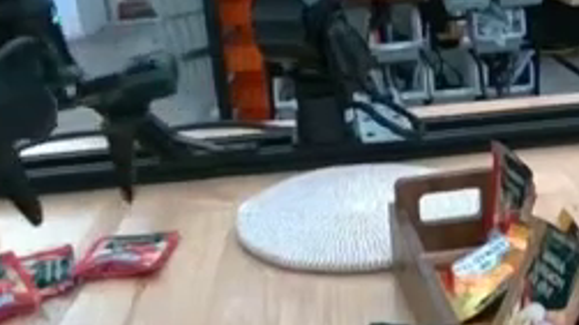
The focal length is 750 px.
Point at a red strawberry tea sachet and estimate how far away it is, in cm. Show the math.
Position in the image: (121, 257)
Edges: (83, 259), (172, 252)
Size in pixels = √((172 − 83)² + (259 − 252)²) = 89 px
Real size ≈ 6.5 cm
Depth = focal length × real size ÷ size in pixels = 750 × 6.5 ÷ 89 = 54.8 cm
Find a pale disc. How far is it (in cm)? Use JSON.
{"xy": [317, 220], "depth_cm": 58.4}
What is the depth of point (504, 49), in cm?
214.8
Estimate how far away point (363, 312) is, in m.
0.46
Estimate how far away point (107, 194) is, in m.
0.68
